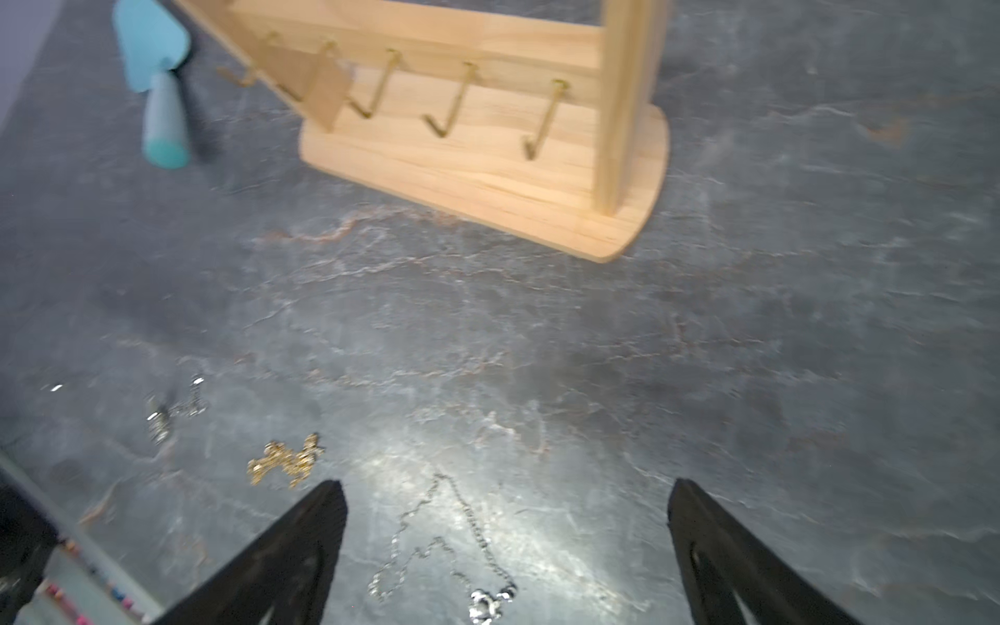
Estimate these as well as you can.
Operator: Up or down: which image direction moves the gripper toward the jewelry display stand seen at (498,120)?
Robot: Up
Operator: Is the gold hook seen at (533,146) within a 9.2 cm straight-line reach from the fingertips of the gripper? (yes/no)
Robot: No
